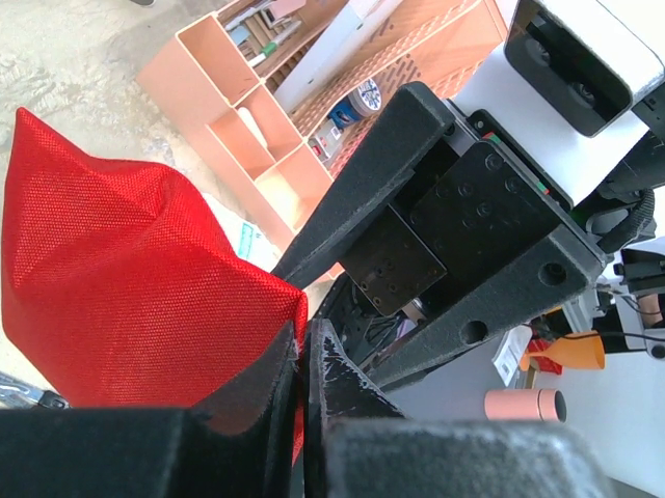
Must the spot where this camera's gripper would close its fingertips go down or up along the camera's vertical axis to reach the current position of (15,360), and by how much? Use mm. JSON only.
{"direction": "down", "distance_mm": 61}

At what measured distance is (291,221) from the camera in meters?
0.572

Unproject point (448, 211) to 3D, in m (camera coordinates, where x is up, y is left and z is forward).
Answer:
(0.015, -0.045, 0.172)

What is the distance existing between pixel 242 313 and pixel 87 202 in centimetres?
6.9

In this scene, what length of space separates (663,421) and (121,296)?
2722 mm

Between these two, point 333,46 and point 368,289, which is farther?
point 333,46

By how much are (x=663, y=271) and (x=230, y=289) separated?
17.98 inches

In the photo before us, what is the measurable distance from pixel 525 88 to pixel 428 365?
0.103 metres

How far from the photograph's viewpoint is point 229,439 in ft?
0.137

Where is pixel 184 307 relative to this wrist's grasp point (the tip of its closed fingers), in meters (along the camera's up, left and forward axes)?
(0.005, 0.046, 0.013)

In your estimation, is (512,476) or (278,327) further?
(278,327)

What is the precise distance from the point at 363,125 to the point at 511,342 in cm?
61.4

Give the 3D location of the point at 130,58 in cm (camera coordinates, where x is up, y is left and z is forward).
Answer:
(20.4, 21.7, 47.8)

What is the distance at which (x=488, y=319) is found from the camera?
0.154 metres

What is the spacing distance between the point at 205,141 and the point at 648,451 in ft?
8.268

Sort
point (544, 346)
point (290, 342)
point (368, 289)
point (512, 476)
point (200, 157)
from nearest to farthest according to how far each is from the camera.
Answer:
point (512, 476) < point (290, 342) < point (368, 289) < point (200, 157) < point (544, 346)

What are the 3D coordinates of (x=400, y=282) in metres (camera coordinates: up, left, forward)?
(-0.015, -0.031, 0.200)

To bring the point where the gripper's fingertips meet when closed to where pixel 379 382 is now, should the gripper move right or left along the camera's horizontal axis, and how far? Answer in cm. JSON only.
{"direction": "right", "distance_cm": 2.4}

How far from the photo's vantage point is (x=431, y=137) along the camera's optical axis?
153mm

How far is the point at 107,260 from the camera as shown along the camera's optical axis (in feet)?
0.535

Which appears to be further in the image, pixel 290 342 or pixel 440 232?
pixel 440 232

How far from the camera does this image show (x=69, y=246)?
0.162 meters

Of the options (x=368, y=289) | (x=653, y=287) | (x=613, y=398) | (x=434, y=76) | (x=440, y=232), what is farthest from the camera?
(x=613, y=398)

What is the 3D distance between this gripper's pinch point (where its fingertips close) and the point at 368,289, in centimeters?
7.1

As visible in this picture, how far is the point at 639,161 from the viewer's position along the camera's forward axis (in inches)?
7.37

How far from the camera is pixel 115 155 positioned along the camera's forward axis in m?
0.443

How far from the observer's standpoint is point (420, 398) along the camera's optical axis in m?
0.719
